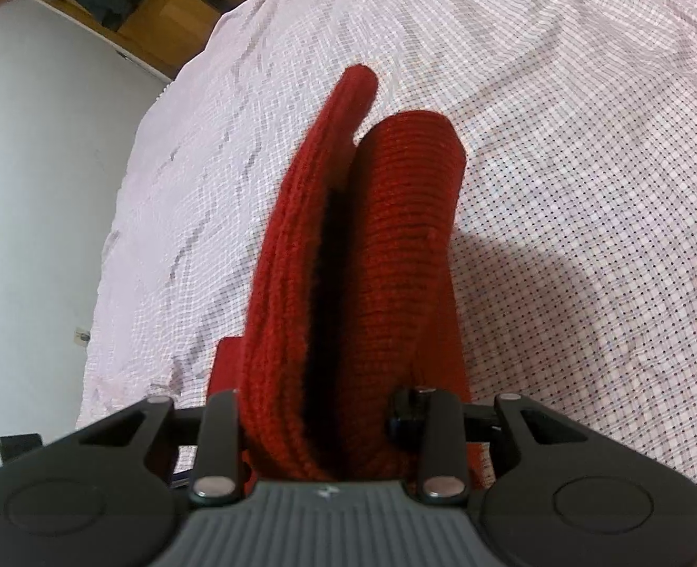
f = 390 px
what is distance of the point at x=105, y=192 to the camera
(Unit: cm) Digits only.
208.2

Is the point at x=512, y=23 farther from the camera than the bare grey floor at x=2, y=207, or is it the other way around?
bare grey floor at x=2, y=207

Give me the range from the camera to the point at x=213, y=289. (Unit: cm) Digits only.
51.9

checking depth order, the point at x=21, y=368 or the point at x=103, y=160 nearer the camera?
point at x=21, y=368

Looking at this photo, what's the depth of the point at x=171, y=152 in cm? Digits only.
85.5

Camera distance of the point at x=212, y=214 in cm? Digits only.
60.1

